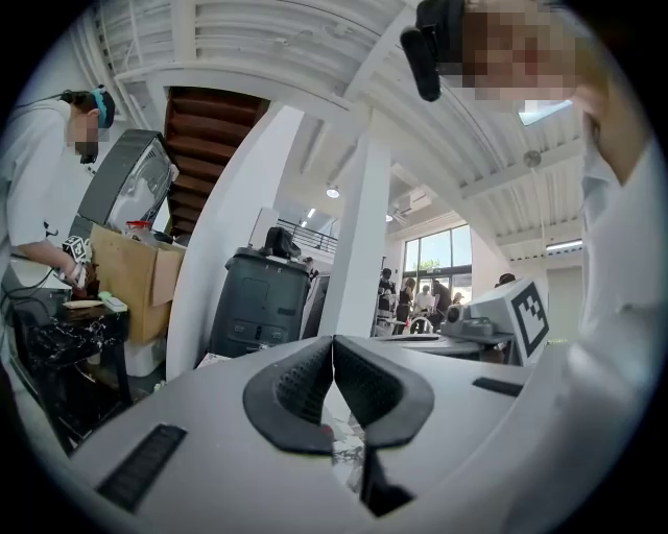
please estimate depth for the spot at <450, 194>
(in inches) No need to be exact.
It's roughly 67 in from the lens.
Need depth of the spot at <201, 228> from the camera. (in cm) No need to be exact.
I'd estimate 72 cm.
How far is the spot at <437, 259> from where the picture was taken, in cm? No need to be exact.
Roughly 580 cm.
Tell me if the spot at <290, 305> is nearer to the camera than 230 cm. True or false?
true
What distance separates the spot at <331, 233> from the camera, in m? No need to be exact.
Its depth is about 6.56 m.
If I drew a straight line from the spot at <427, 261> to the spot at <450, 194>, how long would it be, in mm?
Looks like 5247 mm.
